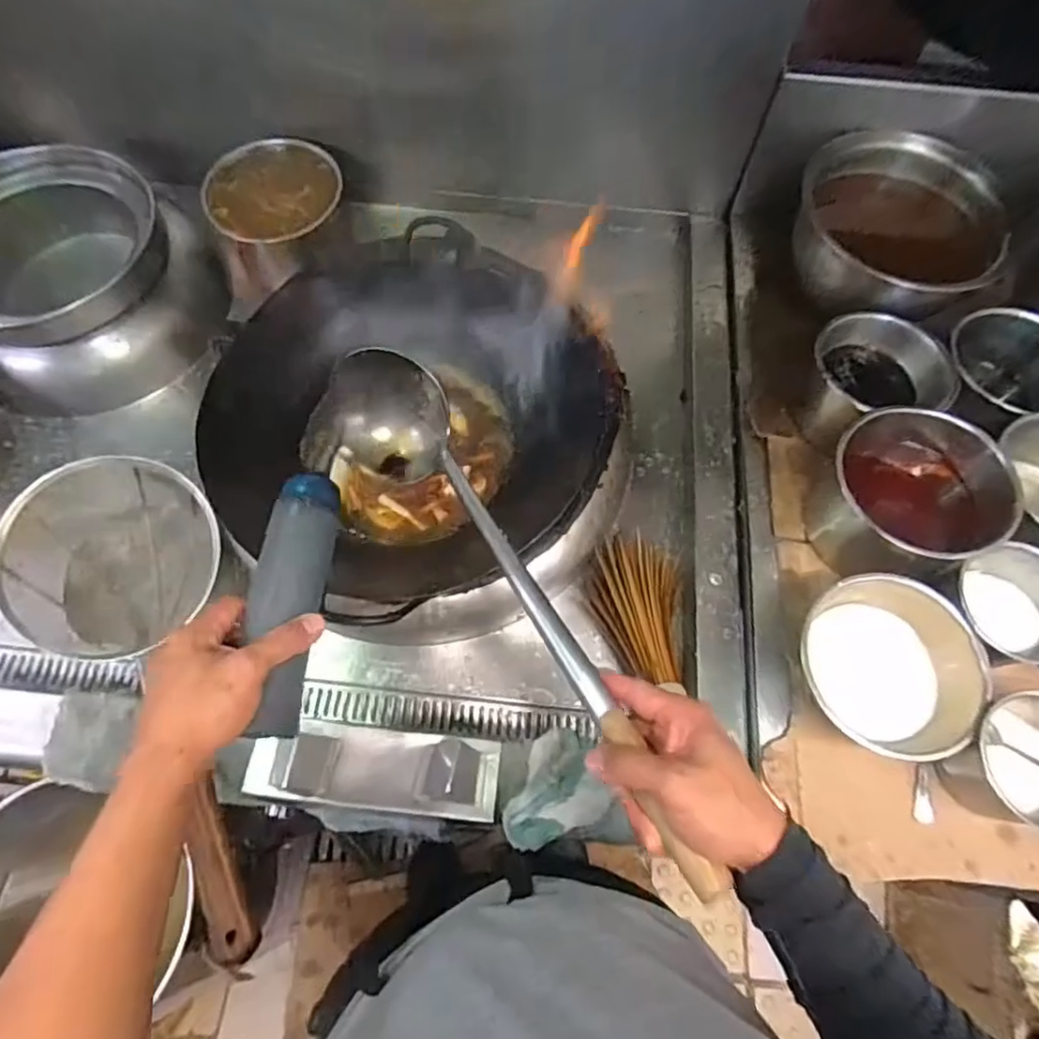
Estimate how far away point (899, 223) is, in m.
0.69
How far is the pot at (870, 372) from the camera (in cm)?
72.7
